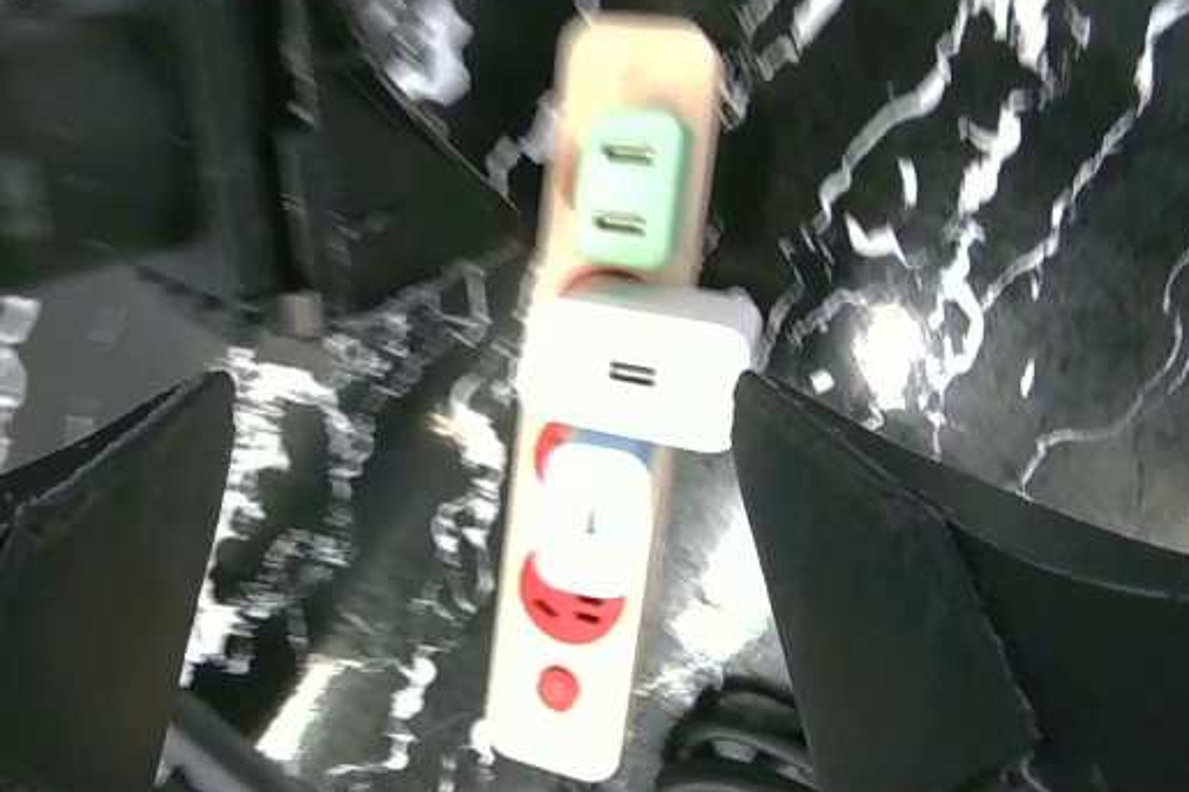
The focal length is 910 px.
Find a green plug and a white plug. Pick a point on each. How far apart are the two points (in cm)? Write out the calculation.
Green plug: at (631, 167), depth ~ 22.9 cm
White plug: at (626, 359), depth ~ 22.3 cm
Gap across the image ~ 4.8 cm
Depth gap = 22.9 - 22.3 = 0.6 cm
Straight-line distance = sqrt(gap across the image**2 + depth gap**2) = sqrt(4.8**2 + 0.6**2) = 4.8 cm
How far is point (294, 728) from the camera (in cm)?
37.4
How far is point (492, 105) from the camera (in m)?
0.318
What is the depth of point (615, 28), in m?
0.274
